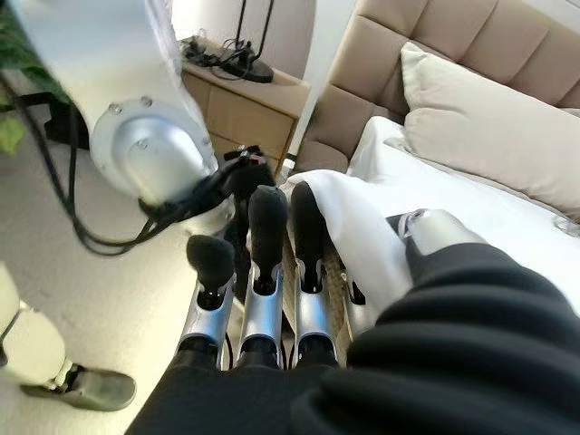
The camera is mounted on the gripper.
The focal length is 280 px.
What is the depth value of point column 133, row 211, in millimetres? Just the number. 725
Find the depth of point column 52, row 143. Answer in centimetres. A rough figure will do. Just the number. 82
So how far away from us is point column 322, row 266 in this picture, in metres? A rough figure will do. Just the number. 0.10
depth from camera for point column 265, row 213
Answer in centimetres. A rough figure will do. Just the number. 8
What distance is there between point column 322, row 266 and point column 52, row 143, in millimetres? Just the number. 1033
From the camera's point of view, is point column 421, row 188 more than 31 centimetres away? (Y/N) Y
